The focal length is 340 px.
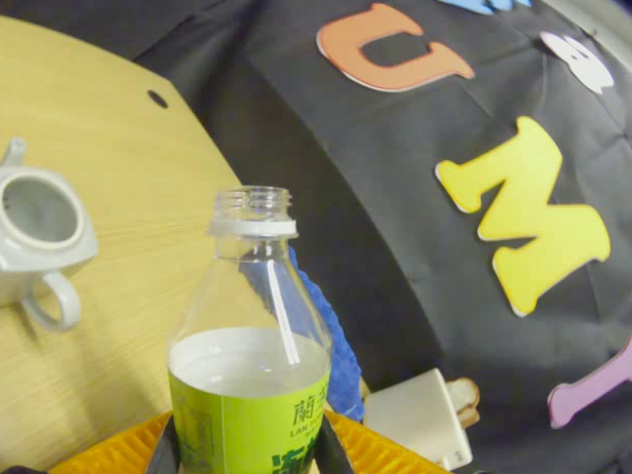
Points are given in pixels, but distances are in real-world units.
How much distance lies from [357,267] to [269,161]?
30.8 centimetres

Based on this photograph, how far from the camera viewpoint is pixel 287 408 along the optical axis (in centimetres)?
8.8

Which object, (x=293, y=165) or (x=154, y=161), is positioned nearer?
(x=154, y=161)

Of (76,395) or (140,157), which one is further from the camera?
(140,157)

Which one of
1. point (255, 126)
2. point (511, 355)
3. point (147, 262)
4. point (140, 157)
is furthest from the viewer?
point (255, 126)

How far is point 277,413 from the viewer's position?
0.09 metres

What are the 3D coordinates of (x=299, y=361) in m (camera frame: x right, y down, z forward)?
(-0.004, 0.043, 0.094)

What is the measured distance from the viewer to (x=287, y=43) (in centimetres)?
68.2

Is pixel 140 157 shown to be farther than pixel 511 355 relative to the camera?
No

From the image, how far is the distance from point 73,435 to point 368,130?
702mm

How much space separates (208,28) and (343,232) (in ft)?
2.50

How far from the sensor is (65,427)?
0.11 metres

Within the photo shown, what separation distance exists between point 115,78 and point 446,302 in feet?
2.61

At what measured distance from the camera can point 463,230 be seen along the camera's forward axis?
1.986 ft

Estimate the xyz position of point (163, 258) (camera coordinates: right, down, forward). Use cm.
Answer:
(-15.1, 2.2, 30.0)

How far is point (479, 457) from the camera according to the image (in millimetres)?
520

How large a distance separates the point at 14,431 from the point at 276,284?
16.6 cm

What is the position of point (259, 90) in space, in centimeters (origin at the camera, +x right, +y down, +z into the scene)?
(-11.5, -39.1, 68.5)

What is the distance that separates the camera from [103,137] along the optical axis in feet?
1.06

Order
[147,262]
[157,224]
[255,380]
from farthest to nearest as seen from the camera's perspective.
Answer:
[157,224], [147,262], [255,380]

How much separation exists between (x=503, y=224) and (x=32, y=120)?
776 mm

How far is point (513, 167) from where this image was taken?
0.59 meters

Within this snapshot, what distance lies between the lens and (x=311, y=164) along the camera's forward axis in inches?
26.00
